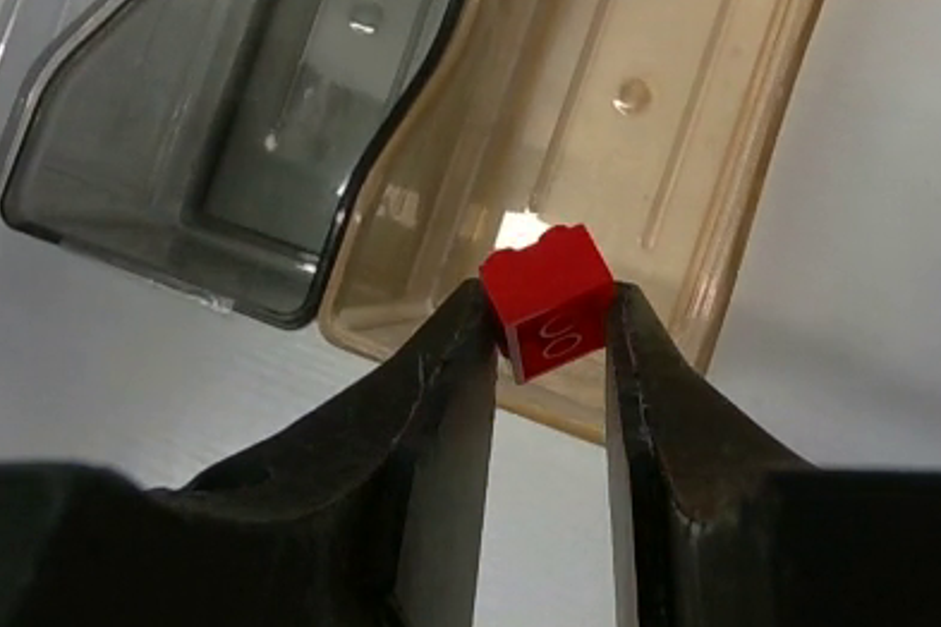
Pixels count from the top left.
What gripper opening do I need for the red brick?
17 mm.

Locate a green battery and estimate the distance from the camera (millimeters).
Not visible.

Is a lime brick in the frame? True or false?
False.

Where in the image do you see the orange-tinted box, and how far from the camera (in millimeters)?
664,49, 258 mm

